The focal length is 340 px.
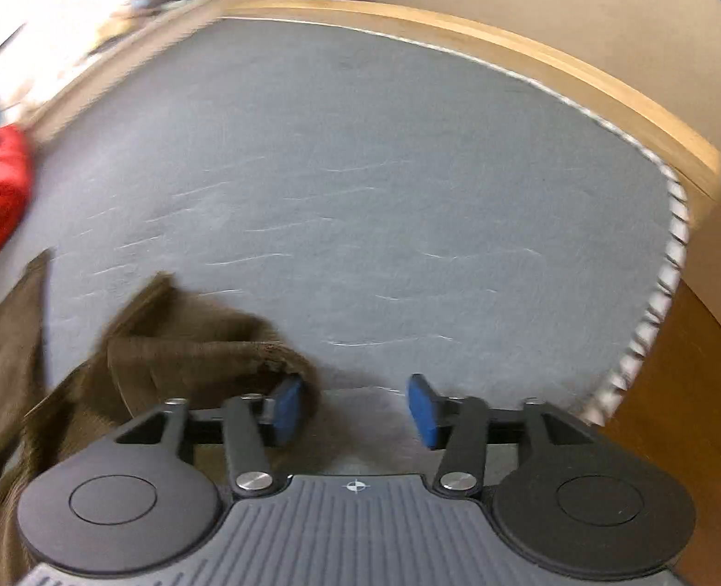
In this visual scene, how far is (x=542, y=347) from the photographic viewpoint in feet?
0.753

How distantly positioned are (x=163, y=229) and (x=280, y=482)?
15.59 inches

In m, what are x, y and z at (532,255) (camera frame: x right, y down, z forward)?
(0.146, -0.032, 0.266)

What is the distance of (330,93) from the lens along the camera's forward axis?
1.431 ft

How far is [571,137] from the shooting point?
12.78 inches

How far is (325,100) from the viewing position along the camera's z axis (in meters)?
0.430

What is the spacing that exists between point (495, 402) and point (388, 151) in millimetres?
272

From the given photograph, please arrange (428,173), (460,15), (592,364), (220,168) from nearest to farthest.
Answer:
(592,364) < (428,173) < (220,168) < (460,15)

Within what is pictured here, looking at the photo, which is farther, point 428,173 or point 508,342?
point 428,173

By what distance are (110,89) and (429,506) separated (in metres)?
1.456

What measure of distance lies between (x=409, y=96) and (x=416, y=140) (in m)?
0.102

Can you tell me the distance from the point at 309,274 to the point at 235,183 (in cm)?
17.5

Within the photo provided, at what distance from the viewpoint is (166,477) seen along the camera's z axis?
0.173ft

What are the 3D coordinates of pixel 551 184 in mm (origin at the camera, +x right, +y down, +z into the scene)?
(192, -109, 298)

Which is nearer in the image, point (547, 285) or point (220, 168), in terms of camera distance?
point (547, 285)

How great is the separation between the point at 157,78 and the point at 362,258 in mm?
917

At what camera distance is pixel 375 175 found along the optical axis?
33.7 cm

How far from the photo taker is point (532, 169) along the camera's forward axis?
0.311 m

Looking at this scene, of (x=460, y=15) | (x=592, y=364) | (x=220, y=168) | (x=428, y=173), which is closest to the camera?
(x=592, y=364)

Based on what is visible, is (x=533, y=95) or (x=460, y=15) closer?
(x=533, y=95)

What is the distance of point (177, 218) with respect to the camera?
369 millimetres

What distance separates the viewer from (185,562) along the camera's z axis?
34mm

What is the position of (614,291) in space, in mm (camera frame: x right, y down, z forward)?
(218, -2, 238)
